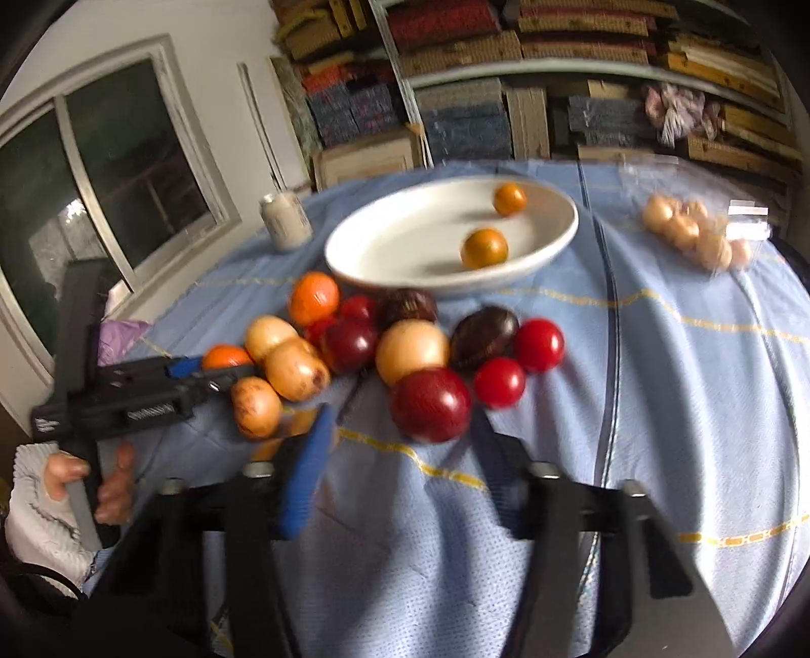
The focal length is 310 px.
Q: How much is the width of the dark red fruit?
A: Roughly 3.9 cm
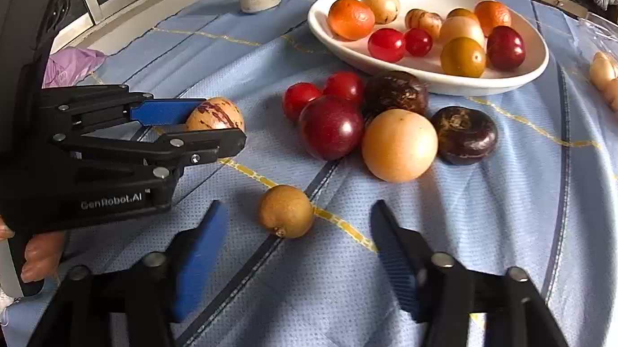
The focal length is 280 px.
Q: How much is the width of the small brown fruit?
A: Roughly 3.0 cm
